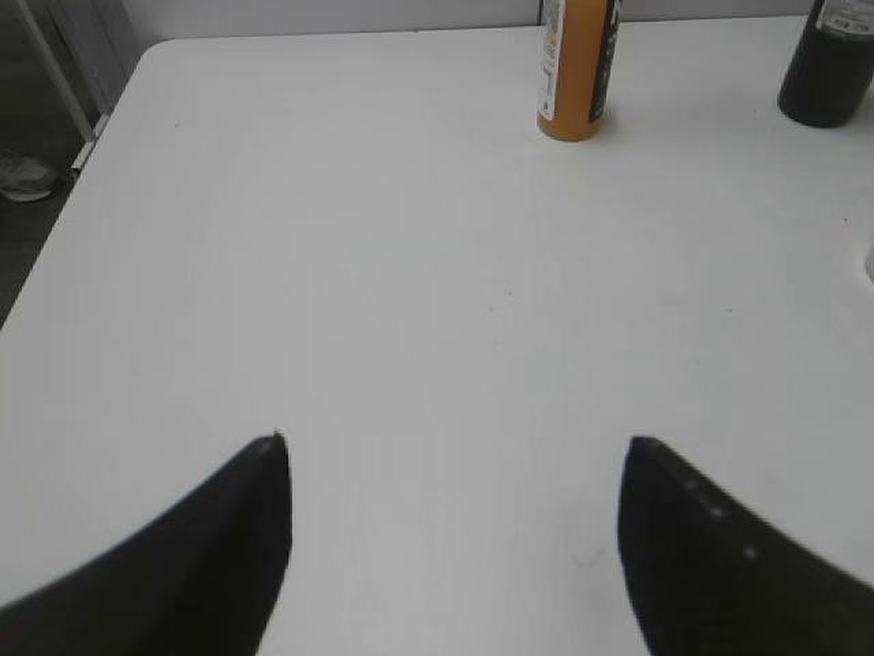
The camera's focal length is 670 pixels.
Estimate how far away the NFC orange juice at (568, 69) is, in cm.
48.0
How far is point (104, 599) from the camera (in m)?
0.071
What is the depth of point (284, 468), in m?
0.115
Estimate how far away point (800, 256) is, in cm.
44.1
